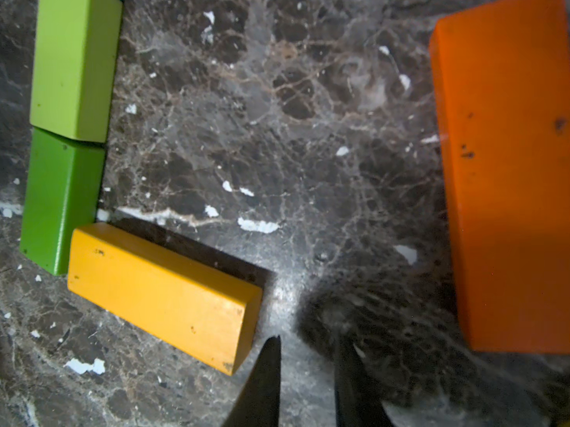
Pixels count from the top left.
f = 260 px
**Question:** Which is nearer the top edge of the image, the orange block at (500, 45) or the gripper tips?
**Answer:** the orange block at (500, 45)

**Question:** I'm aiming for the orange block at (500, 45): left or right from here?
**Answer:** right

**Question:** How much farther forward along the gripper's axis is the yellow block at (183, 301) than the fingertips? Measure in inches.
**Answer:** 0.5 in

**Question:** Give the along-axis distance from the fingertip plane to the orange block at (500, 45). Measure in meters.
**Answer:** 0.015 m

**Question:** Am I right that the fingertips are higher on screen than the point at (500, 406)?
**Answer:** yes

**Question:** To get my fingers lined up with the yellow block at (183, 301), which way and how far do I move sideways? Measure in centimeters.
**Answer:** left: 4.8 cm

